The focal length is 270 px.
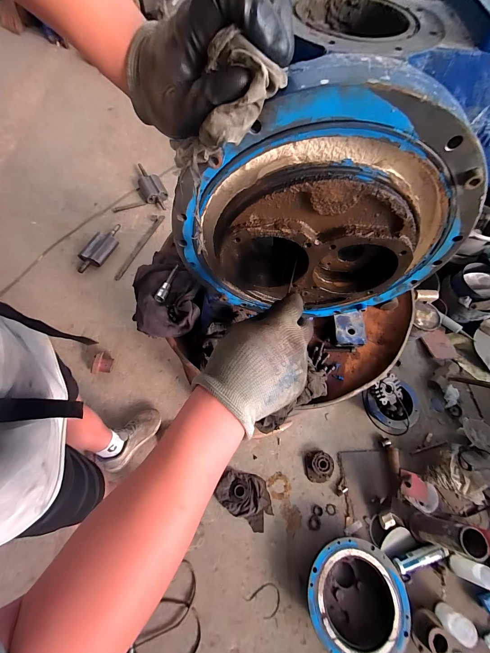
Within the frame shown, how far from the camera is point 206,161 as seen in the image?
9.61 inches

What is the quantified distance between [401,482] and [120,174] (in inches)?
105.47

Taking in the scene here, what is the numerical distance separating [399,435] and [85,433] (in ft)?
4.768

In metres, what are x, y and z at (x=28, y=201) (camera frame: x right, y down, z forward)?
(-1.583, -0.917, 1.976)

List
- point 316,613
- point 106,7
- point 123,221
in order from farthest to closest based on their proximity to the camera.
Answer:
1. point 123,221
2. point 316,613
3. point 106,7

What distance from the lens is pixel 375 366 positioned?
21.42 inches

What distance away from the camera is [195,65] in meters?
0.209

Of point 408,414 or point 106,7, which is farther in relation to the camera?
point 408,414

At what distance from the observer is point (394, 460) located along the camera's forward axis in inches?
52.35

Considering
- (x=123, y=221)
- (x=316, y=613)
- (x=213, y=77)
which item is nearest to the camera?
(x=213, y=77)

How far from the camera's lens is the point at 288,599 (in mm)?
1186

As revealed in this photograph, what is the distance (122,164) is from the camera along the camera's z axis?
219.8 centimetres

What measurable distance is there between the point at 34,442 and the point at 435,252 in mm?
662

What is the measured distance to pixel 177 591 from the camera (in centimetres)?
113.4

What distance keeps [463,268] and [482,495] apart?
1241 millimetres

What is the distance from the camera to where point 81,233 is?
1.828 meters

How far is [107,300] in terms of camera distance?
1.624 metres

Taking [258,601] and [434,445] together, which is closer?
[258,601]

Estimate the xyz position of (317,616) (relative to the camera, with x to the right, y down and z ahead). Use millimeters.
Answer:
(289, 1152, 1072)

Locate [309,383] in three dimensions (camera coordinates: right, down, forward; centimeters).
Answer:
(11.0, 9.8, 46.2)

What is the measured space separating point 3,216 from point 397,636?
315.9 centimetres

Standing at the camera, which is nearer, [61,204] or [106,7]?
[106,7]

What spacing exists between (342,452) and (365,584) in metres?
0.521
